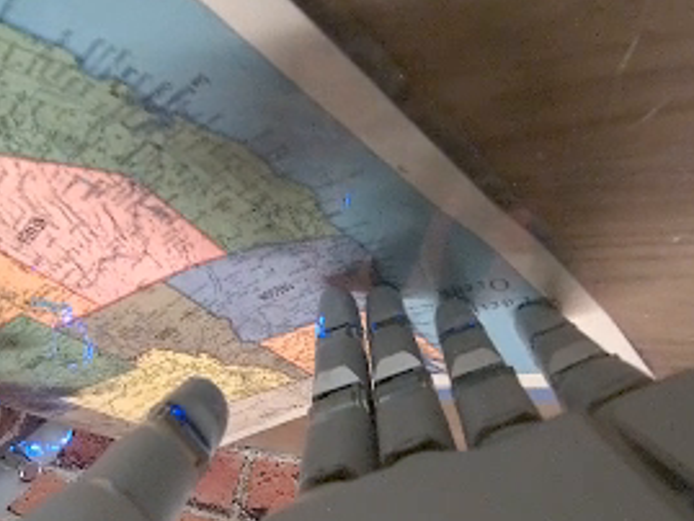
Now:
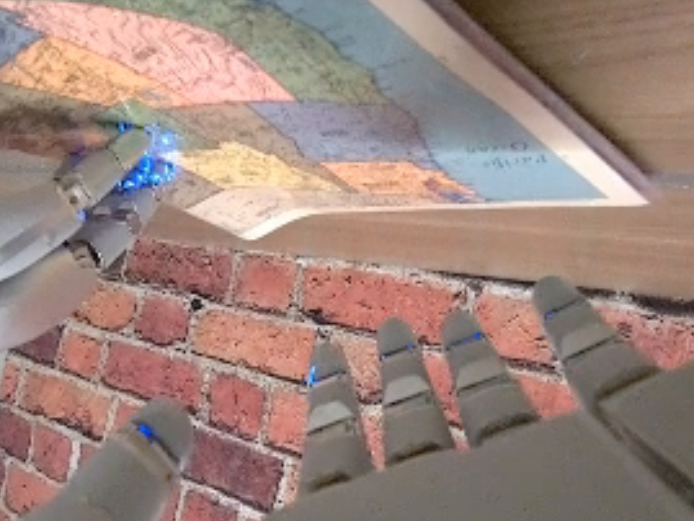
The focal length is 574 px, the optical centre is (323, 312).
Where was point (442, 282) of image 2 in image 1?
hidden
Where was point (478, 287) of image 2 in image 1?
hidden
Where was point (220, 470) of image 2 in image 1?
out of view
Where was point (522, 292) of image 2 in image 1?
out of view
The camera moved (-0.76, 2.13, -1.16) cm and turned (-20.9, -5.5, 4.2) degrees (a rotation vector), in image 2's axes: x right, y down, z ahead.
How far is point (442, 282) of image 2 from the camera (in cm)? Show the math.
Match in image 1: hidden, so can't triangulate
Depth by eye ~ 57.3 cm
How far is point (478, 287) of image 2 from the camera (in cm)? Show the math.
Match in image 1: hidden, so can't triangulate
Depth by eye ~ 55.4 cm
